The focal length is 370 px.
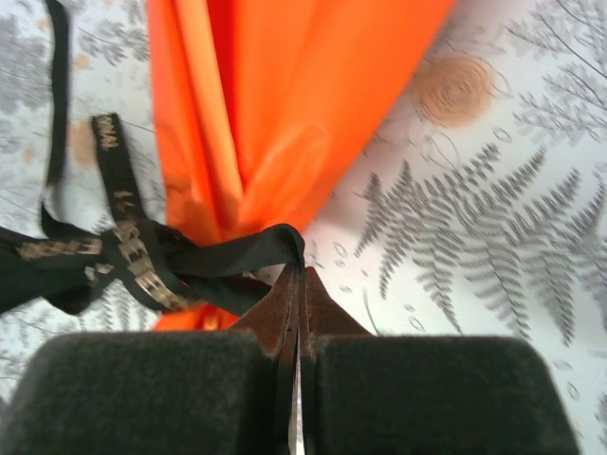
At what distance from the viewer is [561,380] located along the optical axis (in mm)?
174

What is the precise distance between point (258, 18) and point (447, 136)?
120 mm

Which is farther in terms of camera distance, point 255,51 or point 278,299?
point 255,51

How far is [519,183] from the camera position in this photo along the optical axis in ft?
0.62

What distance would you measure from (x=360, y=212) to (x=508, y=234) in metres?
0.08

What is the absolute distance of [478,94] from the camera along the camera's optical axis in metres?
0.20

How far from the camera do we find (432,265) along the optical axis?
0.20 meters

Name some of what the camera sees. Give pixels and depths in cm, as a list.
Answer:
- paper (285,95): 19.6 cm
- ribbon (223,258): 16.7 cm

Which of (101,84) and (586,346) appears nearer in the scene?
(586,346)

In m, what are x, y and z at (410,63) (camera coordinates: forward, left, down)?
(0.168, -0.047, -0.074)

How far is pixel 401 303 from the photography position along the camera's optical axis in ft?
0.68

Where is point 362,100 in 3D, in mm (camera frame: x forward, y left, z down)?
(170, -26, -57)

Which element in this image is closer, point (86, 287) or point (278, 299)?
point (278, 299)

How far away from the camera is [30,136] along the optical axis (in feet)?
1.17

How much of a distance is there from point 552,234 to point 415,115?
9.4cm

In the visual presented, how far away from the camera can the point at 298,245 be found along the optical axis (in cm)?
14.1

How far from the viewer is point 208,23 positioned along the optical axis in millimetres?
196

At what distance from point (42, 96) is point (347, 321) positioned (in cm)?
40.2
